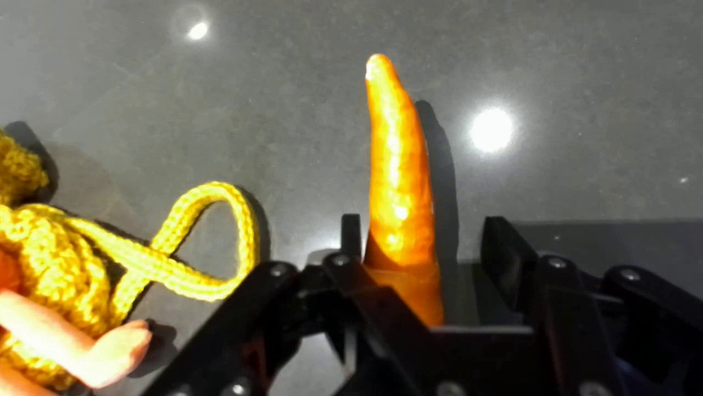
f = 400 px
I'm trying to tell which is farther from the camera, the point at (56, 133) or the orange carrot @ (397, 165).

The point at (56, 133).

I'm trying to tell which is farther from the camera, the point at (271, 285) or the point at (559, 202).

The point at (559, 202).

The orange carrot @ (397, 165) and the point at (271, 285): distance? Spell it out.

Seven centimetres.

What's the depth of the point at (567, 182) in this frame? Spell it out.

Nineteen centimetres.

